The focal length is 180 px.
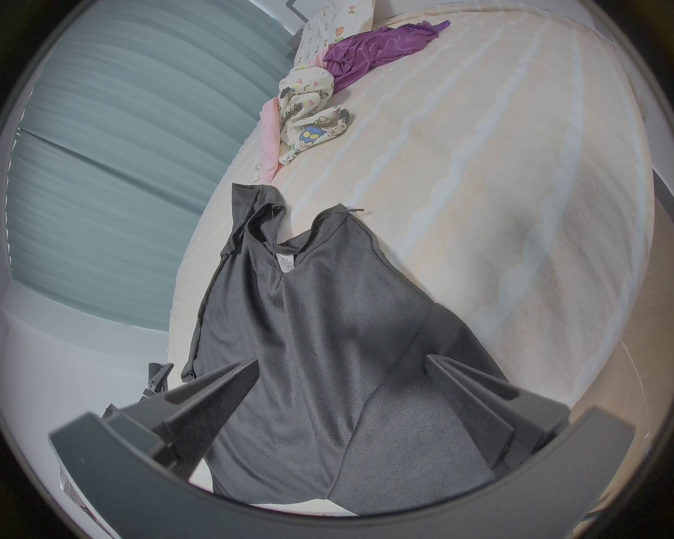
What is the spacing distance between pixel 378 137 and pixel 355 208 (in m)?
0.108

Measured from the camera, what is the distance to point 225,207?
1.789 feet

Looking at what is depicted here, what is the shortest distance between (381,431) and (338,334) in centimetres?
7.7

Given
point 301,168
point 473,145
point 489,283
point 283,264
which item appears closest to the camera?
point 489,283

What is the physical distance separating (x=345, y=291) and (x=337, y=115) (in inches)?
9.85

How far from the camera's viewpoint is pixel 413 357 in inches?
3.87

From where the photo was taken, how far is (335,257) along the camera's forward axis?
164 mm

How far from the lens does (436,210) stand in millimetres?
120

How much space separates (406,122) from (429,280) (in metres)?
0.177

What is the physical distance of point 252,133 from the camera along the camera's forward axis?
837 mm

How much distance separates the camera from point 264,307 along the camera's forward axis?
211 mm

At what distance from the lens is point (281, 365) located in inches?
6.62

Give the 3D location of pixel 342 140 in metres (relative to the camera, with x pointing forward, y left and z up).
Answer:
(0.224, -0.009, 0.183)

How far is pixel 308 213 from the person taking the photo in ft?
0.710

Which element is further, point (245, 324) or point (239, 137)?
point (239, 137)

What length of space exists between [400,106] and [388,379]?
288 mm

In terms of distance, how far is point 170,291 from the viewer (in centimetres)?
157.1

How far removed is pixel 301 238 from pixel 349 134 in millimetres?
165

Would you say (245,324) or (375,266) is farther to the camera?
(245,324)

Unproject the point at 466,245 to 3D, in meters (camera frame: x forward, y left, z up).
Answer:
(0.102, -0.084, 0.016)

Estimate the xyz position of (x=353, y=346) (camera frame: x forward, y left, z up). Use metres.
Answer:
(0.128, -0.013, -0.056)

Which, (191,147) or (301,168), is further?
(191,147)

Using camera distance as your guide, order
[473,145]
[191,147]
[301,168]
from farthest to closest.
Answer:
[191,147]
[301,168]
[473,145]
